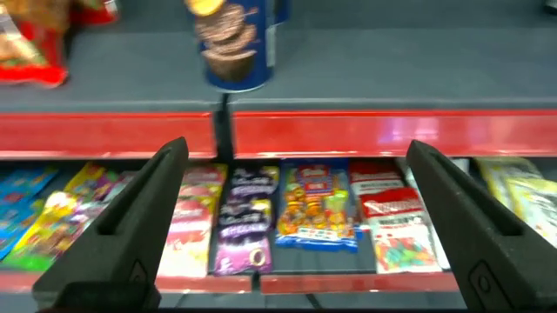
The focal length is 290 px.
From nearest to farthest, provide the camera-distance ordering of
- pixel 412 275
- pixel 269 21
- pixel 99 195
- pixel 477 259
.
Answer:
pixel 477 259 < pixel 269 21 < pixel 412 275 < pixel 99 195

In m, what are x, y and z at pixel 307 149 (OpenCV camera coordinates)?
(0.026, -0.011, 0.244)

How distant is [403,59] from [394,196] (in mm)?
394

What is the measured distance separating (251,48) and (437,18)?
10.50 inches

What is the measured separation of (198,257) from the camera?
56.7 cm

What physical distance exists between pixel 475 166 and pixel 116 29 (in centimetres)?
81.0

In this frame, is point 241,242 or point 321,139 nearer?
point 321,139

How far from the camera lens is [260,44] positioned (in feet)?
0.748

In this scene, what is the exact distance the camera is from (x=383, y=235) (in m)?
0.575

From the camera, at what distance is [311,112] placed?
0.235m

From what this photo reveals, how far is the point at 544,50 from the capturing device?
0.294 metres

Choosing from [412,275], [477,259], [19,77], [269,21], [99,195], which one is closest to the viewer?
[477,259]

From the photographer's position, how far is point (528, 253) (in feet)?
0.248

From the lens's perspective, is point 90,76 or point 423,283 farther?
point 423,283

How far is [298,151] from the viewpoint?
245mm

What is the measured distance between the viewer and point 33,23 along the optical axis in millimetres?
276

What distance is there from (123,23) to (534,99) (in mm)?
437

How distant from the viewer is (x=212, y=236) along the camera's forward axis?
1.952 feet

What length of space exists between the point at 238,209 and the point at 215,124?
0.412 meters

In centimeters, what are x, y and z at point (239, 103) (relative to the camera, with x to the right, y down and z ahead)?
(-3.2, -4.9, 24.1)

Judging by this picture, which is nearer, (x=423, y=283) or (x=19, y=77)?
(x=19, y=77)

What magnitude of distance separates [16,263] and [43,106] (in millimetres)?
563

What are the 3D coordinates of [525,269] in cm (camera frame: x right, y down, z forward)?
(6.2, 2.7, 7.1)
